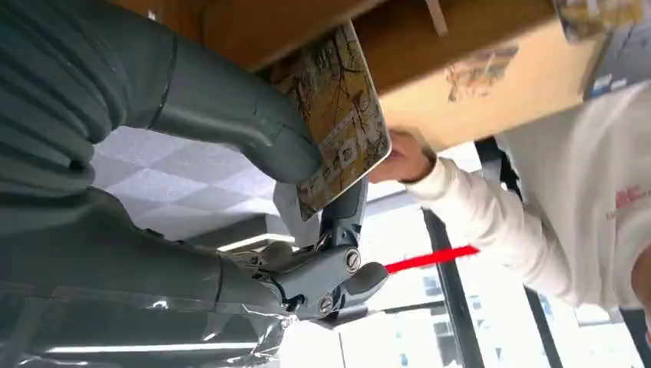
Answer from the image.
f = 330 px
Estimate depth: the surface at (406, 314). Give it in feet. No need to be exact.
12
Work out how far the surface at (515, 241) is from the camera's viewpoint. Give it in feet. No need to be exact.
2
please estimate depth for the surface at (119, 179)
Give it in feet. No need to be exact.
7
In terms of distance from the camera, does the surface at (411, 319) exceed the surface at (504, 227)? True or false?
true
From this vantage point, how far off is the surface at (186, 211), in feet? No need to be exact.
10
